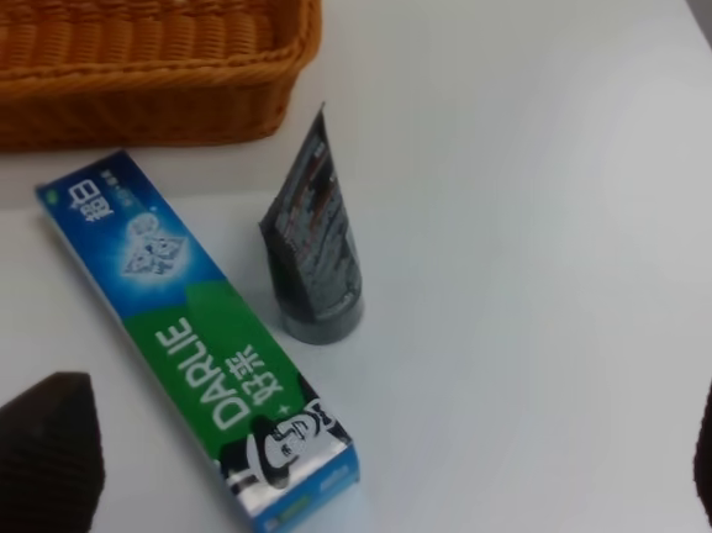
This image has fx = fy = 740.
Query: How much more must the gripper move forward for its fingers to be level with the box seen at (196, 331)? Give it in millimeters.
Result: 232
Query: What's the spacing between the jaw tips and the tube seen at (311, 251)? Give it in millimeters.
Result: 235
Query: For the box seen at (196, 331), what's the left/right correction for the gripper? Give it in millimeters.
Result: left by 98
